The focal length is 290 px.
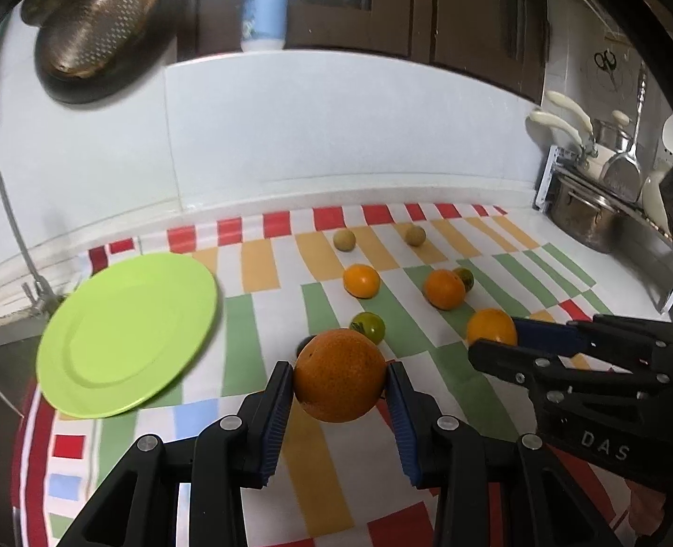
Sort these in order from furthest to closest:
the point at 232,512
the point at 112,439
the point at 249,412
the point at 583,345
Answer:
1. the point at 112,439
2. the point at 583,345
3. the point at 249,412
4. the point at 232,512

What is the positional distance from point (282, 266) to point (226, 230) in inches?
4.36

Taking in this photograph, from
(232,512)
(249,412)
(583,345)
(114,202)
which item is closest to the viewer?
(232,512)

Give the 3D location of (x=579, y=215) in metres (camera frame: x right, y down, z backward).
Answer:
(0.496, -0.132, -0.428)

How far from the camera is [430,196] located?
45.8 centimetres

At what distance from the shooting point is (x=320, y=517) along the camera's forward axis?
121mm

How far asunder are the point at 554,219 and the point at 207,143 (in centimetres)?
68.0

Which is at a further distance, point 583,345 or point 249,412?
point 583,345

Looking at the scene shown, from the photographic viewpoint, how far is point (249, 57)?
0.885ft

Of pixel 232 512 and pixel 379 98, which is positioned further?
pixel 379 98

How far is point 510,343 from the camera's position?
0.145m

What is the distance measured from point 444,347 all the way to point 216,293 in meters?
0.209

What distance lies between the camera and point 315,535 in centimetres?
11.1

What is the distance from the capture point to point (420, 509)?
12.3 cm

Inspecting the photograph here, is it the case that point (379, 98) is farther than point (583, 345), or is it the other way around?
point (379, 98)

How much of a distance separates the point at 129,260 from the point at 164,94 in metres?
0.211

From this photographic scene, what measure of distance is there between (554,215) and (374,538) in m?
0.677

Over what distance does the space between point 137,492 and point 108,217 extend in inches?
16.23

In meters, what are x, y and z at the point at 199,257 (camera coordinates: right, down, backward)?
(-0.172, -0.022, -0.334)

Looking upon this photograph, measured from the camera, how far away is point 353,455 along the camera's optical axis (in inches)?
6.09

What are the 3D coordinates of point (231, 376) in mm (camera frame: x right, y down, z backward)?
(-81, 77, -200)

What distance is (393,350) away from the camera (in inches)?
8.97

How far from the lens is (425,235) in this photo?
39.3cm
